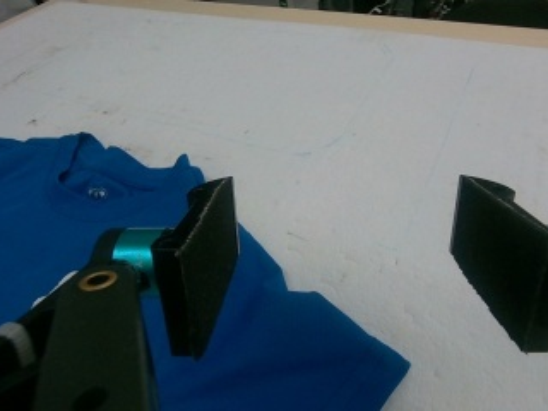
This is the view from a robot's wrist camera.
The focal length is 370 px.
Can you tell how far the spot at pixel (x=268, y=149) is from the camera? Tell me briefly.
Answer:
Approximately 28.3 cm.
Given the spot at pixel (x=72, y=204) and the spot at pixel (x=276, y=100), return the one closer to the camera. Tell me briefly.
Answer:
The spot at pixel (x=72, y=204).
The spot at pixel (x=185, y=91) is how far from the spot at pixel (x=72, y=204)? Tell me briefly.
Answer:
Just about 15.2 cm.
